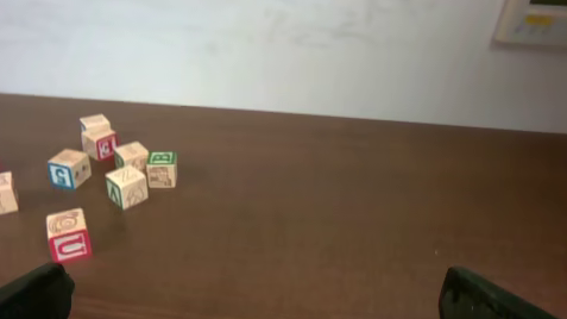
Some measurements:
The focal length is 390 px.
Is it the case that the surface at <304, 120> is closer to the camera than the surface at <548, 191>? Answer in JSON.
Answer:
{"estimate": false}
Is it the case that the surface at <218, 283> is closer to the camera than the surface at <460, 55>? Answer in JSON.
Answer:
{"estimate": true}
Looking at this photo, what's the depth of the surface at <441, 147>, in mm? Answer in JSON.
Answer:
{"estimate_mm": 583}
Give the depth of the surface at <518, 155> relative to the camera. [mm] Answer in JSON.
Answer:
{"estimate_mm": 585}
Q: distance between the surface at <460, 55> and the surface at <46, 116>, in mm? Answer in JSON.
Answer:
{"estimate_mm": 632}
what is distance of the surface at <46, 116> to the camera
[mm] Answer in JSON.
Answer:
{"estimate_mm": 549}
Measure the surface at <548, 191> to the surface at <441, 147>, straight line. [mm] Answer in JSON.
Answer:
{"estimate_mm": 138}
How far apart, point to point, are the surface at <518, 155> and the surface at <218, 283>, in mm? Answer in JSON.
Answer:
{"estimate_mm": 488}
